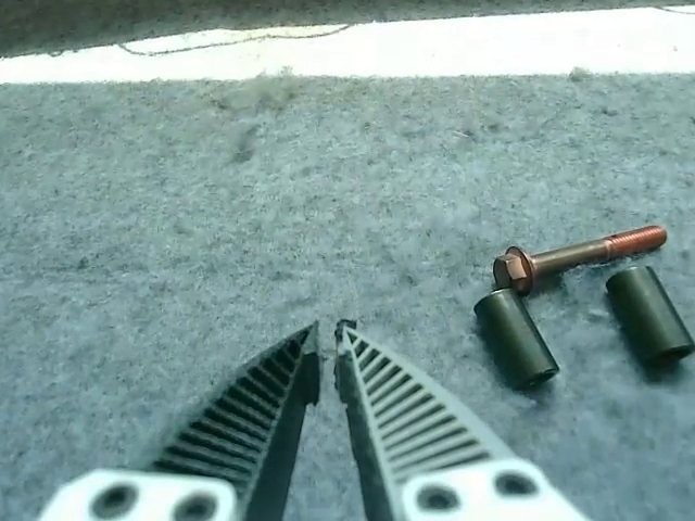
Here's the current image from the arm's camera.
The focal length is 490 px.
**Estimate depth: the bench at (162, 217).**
0.244m

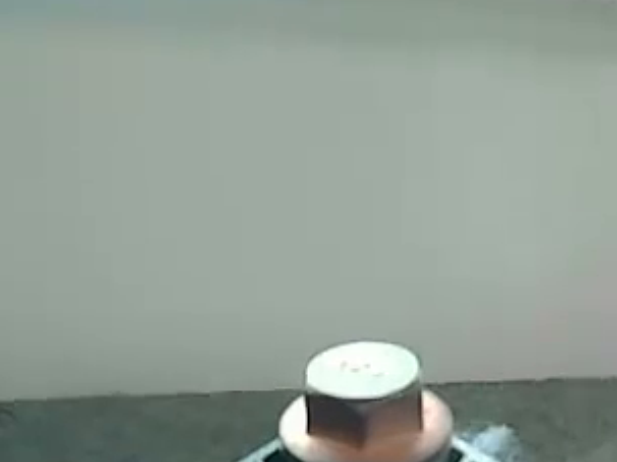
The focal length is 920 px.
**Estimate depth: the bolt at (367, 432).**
0.109m

